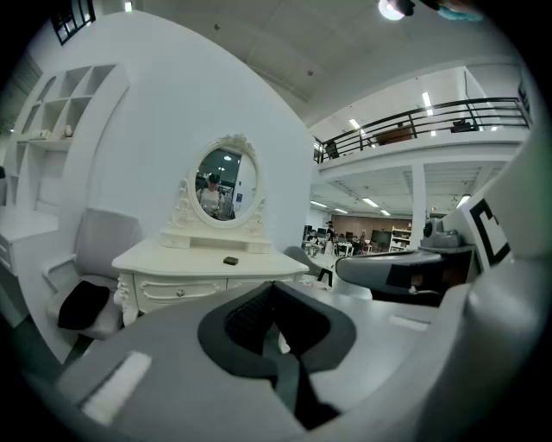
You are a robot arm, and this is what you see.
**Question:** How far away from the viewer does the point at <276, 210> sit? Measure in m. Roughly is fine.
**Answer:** 1.1 m

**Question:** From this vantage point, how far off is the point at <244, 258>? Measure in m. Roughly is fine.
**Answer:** 0.8 m

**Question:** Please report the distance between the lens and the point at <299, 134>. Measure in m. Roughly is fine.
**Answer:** 1.3 m

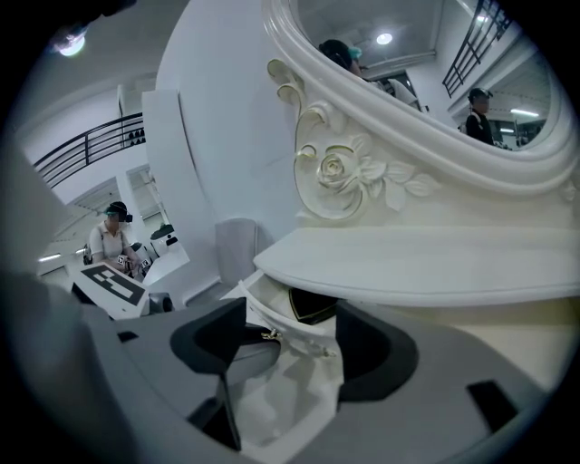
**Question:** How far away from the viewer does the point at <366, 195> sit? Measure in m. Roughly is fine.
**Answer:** 0.2 m

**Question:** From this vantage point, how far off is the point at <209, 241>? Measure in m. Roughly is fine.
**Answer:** 0.8 m

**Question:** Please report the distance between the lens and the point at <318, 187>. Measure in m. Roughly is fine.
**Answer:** 0.2 m

